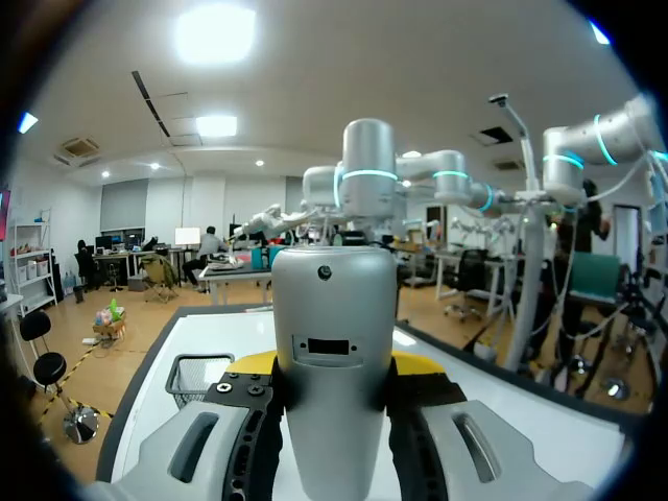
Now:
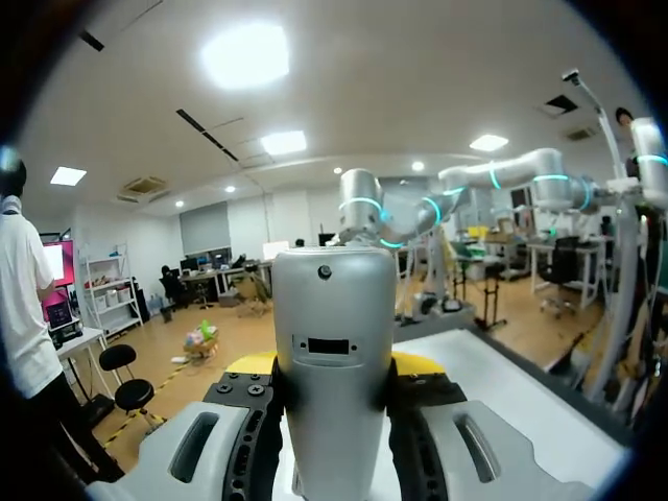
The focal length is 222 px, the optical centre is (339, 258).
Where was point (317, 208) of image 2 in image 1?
[232, 197]
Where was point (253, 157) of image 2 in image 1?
[184, 135]
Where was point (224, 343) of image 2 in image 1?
[132, 327]
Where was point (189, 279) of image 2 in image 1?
[102, 257]
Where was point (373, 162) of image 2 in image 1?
[293, 159]
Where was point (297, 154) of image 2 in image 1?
[226, 140]
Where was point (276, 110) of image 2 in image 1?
[218, 91]
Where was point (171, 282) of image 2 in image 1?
[85, 259]
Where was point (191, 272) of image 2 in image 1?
[105, 251]
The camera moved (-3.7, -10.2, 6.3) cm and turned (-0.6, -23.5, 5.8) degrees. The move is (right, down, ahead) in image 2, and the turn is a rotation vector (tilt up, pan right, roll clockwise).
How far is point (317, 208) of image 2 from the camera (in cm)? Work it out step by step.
Same point in image 1: (232, 197)
Lens distortion: too large to triangulate
Depth by eye: about 495.5 cm
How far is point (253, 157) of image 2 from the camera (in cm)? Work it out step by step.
Same point in image 1: (184, 135)
Lens distortion: too large to triangulate
Depth by eye: about 312.3 cm
